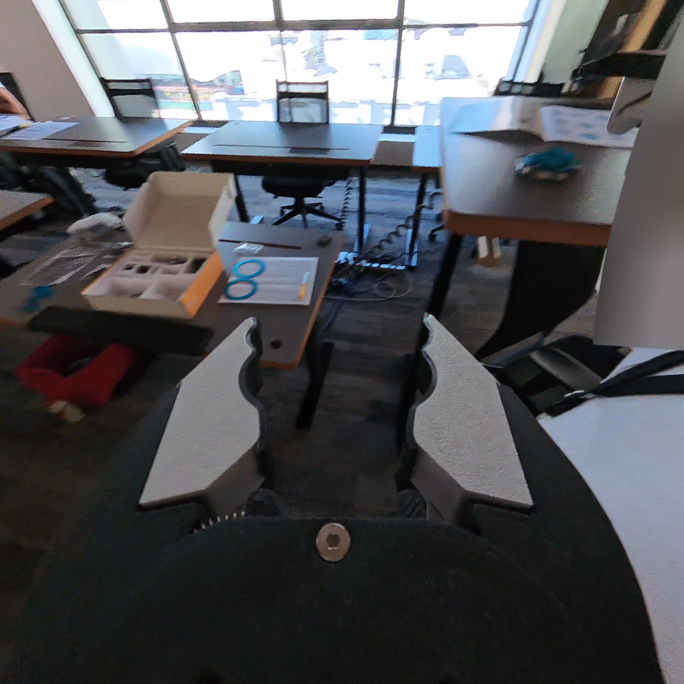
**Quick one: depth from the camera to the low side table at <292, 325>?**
around 0.91 m

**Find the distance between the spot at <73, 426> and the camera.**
around 1.45 m

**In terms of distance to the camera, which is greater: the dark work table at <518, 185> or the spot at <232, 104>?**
the spot at <232, 104>

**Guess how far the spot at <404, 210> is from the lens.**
around 2.88 m

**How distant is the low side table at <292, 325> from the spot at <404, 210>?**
around 2.47 m

